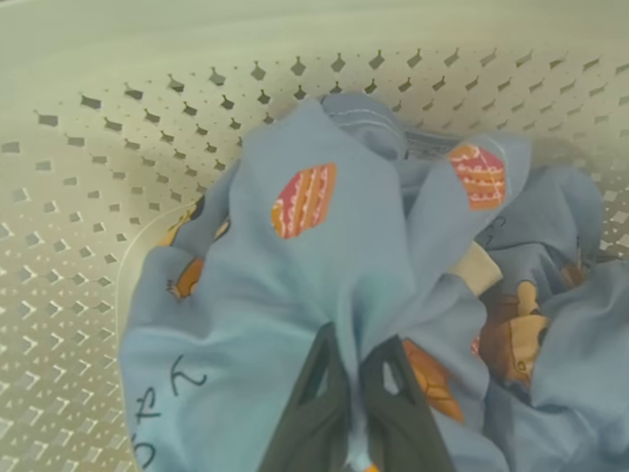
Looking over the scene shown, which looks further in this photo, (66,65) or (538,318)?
(538,318)

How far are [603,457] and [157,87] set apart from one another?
180 millimetres

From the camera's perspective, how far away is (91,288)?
0.19m

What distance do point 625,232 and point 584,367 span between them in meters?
0.07

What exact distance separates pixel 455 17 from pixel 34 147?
0.396 feet

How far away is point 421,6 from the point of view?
121 millimetres

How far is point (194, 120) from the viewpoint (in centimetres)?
15.0

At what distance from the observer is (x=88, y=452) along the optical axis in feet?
0.59

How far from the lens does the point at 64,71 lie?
12.5cm

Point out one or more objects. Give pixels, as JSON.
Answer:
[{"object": "clothes", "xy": [256, 298]}]

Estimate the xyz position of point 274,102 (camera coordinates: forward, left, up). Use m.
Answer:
(0.148, 0.012, 0.040)

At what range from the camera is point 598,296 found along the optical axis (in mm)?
158

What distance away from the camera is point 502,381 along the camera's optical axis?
0.531 feet

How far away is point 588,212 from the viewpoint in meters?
0.18

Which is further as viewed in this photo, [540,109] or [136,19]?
[540,109]

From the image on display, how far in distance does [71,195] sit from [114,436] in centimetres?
9.7

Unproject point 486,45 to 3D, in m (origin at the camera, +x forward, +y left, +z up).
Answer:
(0.134, -0.050, 0.056)
